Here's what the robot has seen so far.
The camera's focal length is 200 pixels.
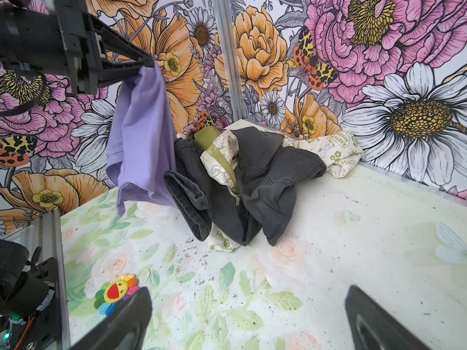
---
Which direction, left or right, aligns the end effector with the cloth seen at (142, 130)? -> left
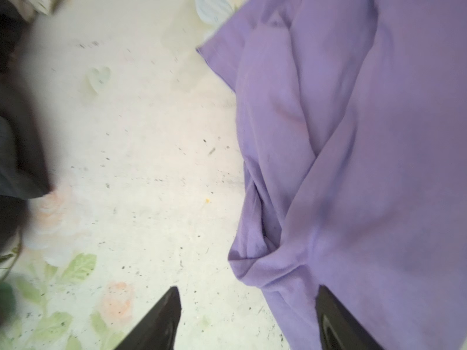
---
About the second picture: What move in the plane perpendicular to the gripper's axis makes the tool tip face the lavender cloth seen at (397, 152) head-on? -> 102 mm right, then 47 mm up
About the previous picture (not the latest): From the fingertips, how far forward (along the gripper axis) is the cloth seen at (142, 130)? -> 231 mm
